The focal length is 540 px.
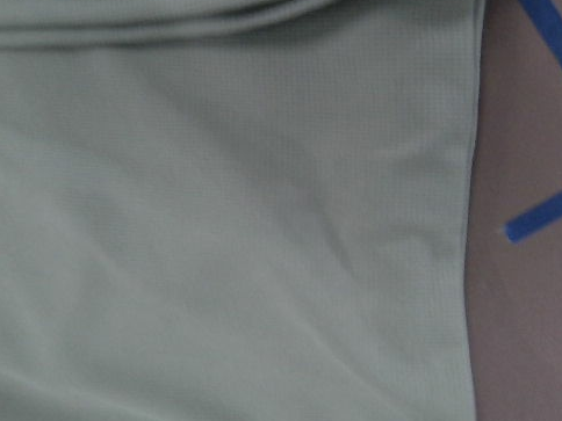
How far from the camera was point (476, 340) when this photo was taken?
0.833 ft

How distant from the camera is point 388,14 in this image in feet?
0.754

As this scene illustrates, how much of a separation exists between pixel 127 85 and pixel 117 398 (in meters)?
0.171

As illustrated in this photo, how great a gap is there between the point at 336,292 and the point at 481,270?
68 millimetres

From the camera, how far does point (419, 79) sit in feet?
0.764

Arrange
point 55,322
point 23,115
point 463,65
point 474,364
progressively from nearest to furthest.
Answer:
point 463,65 → point 474,364 → point 23,115 → point 55,322

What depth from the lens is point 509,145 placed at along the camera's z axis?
9.13 inches

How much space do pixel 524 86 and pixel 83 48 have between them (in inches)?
8.09

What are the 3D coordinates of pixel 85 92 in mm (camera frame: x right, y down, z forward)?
(-98, -59, 267)

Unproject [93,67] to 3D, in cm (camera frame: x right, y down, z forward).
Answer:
(-9.3, -7.1, 26.3)

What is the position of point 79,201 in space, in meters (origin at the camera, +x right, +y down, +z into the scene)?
(-0.105, -0.005, 0.280)

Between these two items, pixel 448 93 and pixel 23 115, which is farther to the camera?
pixel 23 115

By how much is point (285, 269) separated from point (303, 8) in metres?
0.122

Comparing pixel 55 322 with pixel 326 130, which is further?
pixel 55 322

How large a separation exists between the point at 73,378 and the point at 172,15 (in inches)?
8.05

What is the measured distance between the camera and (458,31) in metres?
0.226

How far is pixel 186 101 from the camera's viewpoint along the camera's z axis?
257 millimetres

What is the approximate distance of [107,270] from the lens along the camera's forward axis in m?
0.284

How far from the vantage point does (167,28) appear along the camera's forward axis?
0.821 ft

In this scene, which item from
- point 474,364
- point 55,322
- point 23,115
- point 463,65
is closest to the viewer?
point 463,65

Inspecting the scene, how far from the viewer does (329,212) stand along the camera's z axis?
0.255 metres

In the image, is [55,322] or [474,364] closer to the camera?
[474,364]

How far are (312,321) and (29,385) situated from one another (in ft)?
0.576
